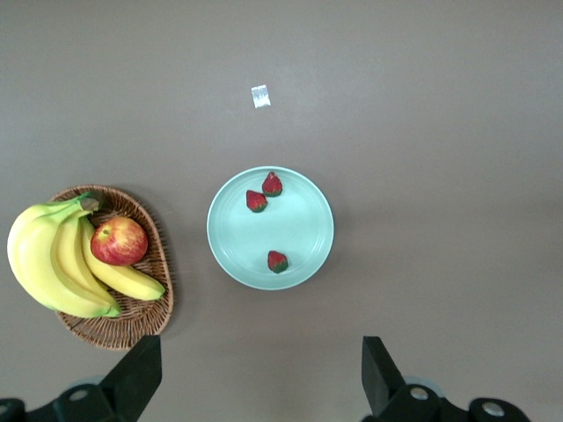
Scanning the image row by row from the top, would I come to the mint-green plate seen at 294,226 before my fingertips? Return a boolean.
True.
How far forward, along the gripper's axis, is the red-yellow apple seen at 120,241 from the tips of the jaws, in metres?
Approx. 0.327 metres.
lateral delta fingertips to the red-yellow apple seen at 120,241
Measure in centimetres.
Should be 22.8 centimetres left.
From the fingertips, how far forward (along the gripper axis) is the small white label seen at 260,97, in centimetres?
Around 37.2 centimetres to go.
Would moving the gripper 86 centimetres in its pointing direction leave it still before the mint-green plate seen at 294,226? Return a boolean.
false
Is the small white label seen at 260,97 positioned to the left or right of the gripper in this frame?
Left, judging by the image.
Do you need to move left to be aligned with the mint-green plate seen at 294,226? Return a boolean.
false
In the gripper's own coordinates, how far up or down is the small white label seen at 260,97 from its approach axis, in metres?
You'd move 0.209 metres up.
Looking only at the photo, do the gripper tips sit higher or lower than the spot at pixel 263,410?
In the photo, the gripper tips appear higher than the spot at pixel 263,410.
